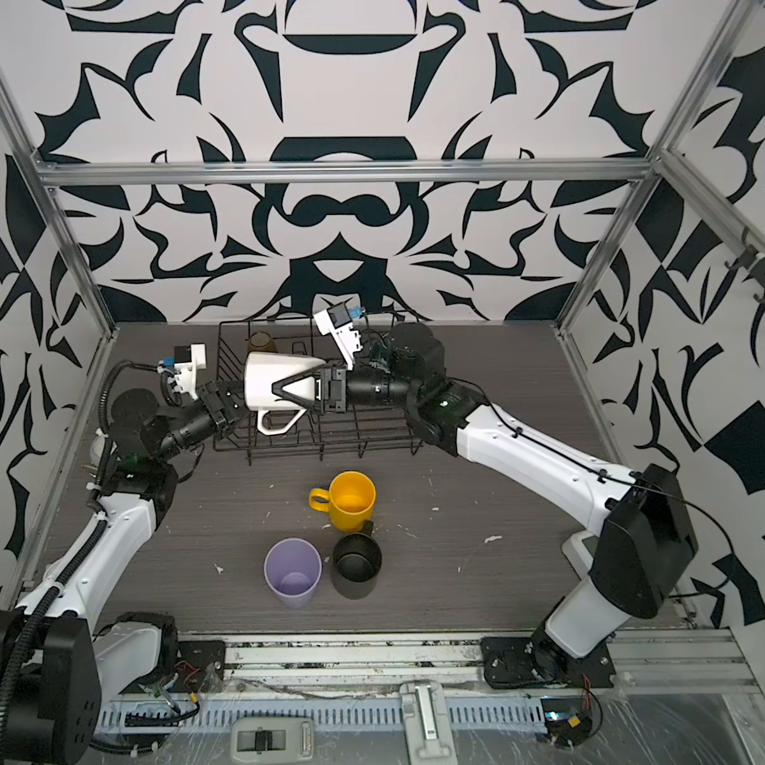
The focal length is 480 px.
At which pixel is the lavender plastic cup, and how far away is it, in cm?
(293, 566), 73.5 cm
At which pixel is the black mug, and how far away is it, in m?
(357, 559), 0.854 m
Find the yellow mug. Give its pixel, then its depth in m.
(349, 499), 0.918 m
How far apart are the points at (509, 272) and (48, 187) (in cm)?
102.1
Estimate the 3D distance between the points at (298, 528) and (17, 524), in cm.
53.2
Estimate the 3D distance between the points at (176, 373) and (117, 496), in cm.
20.3
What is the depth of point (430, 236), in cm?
109.2
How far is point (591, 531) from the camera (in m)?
0.486
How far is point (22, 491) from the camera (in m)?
0.940
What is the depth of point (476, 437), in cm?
56.3
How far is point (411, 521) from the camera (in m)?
0.906
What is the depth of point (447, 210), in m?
1.041
